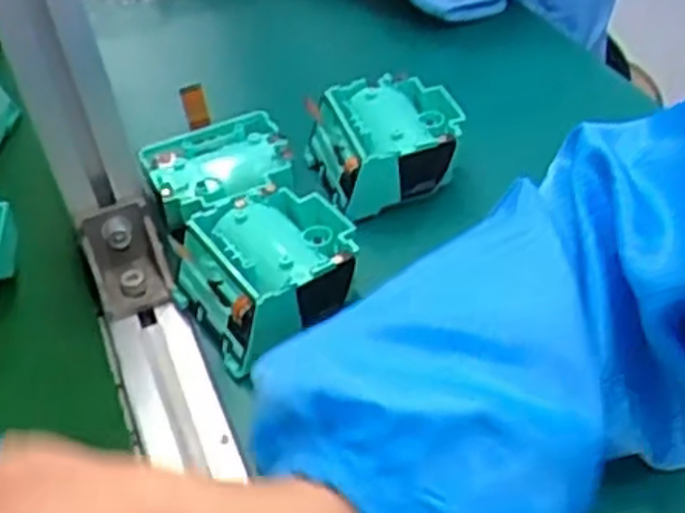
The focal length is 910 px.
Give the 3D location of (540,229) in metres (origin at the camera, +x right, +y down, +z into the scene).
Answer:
(0.078, -0.011, 0.361)

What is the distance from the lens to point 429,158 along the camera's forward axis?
0.472m

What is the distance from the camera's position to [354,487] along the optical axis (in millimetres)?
294

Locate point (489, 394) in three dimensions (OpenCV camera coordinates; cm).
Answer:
(4.9, 4.7, 30.7)

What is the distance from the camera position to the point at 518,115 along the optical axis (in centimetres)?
61.9

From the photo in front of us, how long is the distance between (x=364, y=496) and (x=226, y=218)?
0.187m

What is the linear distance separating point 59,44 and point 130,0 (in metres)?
0.341

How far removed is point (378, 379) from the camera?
302 mm

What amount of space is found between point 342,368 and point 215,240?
0.462 ft

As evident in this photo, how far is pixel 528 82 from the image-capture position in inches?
24.97

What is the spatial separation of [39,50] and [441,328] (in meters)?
0.227

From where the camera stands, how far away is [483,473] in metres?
0.298

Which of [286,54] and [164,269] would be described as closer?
[164,269]

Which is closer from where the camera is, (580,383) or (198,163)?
(580,383)

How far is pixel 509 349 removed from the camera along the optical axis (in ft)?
1.067

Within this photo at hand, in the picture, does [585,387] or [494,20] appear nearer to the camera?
[585,387]

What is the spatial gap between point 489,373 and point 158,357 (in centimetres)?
18.1

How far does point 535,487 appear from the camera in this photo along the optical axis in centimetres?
30.1

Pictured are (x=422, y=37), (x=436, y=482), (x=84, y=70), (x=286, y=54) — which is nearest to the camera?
(x=436, y=482)

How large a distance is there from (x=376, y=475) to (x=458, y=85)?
15.13 inches

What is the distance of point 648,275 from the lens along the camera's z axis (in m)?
0.312

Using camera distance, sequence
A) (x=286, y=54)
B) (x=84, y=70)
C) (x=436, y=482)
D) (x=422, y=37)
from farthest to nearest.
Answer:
(x=286, y=54)
(x=422, y=37)
(x=84, y=70)
(x=436, y=482)

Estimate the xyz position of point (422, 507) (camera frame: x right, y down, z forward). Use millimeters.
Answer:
(26, 81, 295)
